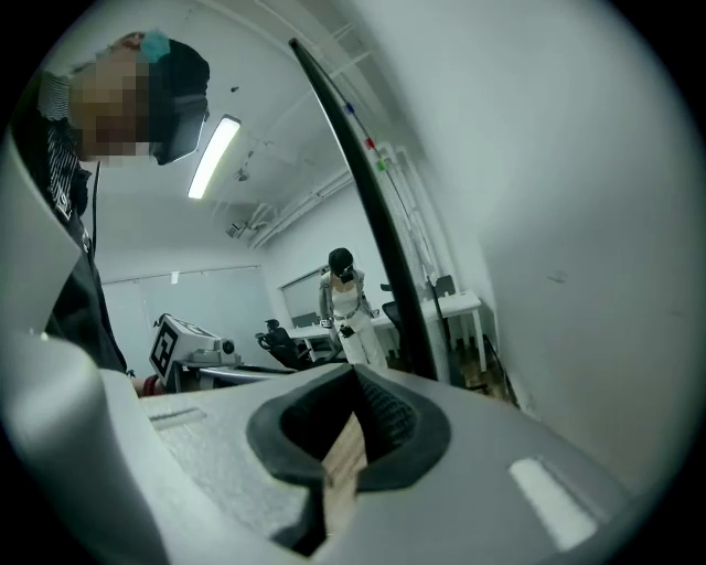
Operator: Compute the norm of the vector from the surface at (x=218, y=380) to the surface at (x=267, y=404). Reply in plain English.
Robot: Just about 139 mm.
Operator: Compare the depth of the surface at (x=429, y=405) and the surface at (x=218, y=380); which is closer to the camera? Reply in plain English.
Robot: The surface at (x=429, y=405) sits closer.
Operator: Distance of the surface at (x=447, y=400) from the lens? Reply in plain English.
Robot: Its depth is about 47 mm.
